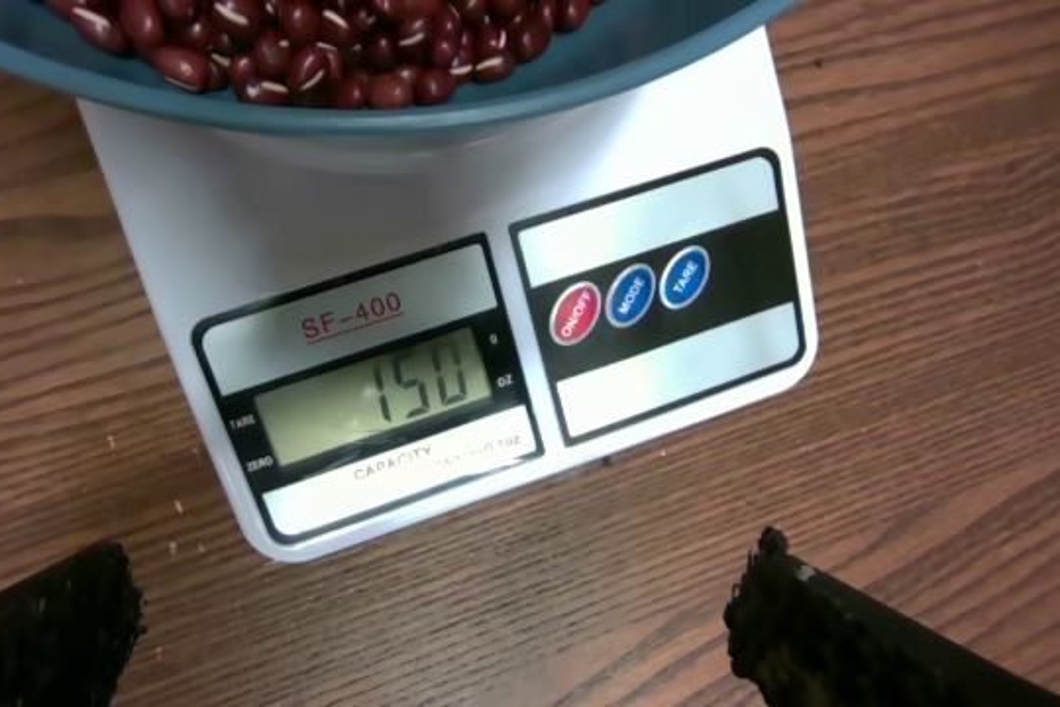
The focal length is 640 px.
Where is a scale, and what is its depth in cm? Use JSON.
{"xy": [462, 323], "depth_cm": 14.6}
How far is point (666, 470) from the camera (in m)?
0.178
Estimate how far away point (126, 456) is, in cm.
15.7
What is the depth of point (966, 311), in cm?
18.7
